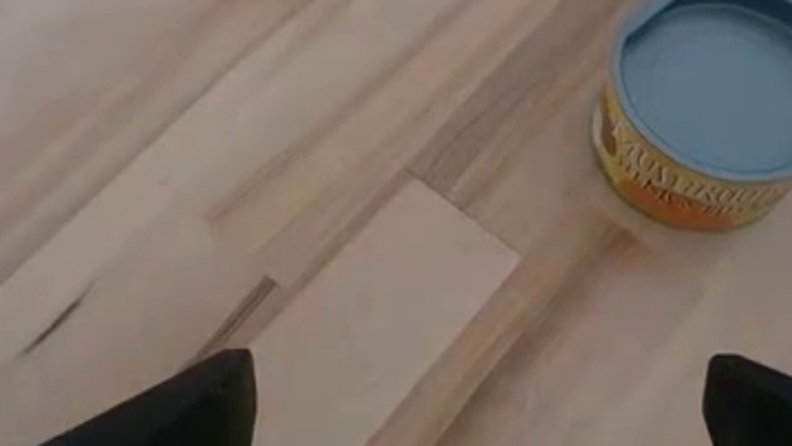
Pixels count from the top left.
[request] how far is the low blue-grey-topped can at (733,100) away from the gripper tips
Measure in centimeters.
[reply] 12.7 centimeters
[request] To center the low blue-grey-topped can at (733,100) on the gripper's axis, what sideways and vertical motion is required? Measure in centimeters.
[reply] 7.1 centimeters right / 3.3 centimeters up
